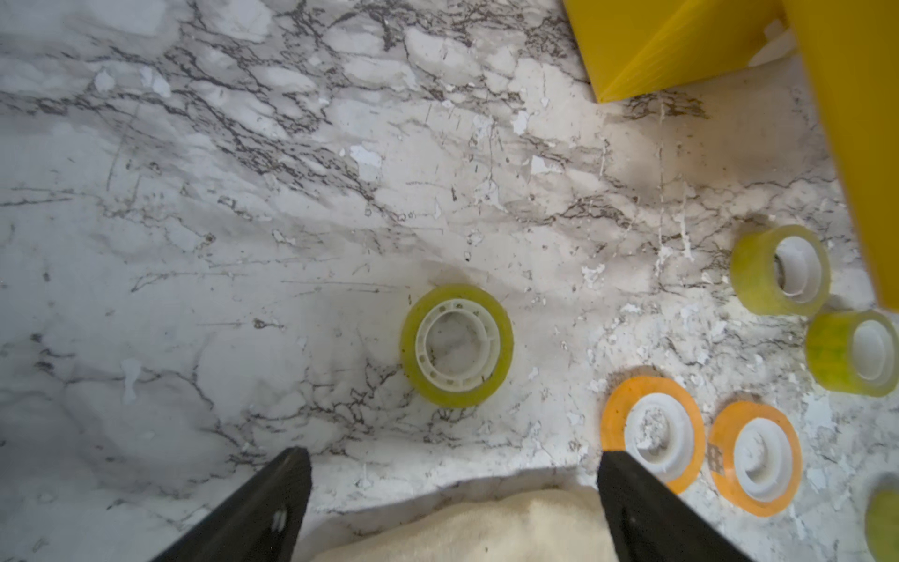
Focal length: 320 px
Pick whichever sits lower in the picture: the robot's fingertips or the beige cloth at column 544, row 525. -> The beige cloth at column 544, row 525
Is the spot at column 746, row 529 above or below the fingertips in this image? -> Below
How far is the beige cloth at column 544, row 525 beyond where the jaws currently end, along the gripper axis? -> ~15 mm
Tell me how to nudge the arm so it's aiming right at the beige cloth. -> Right 39 mm and down 59 mm
